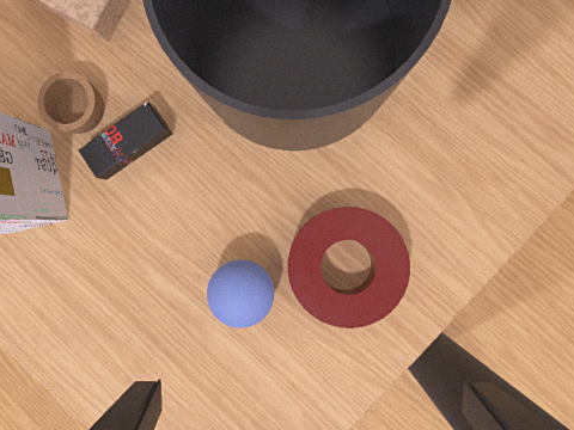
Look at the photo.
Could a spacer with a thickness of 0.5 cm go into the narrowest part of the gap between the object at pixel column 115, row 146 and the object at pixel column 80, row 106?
yes
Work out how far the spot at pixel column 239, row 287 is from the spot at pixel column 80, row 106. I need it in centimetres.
15.8 cm
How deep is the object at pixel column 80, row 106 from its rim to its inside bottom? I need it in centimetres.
1.5 cm
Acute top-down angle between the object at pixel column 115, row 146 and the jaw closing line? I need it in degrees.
34 degrees
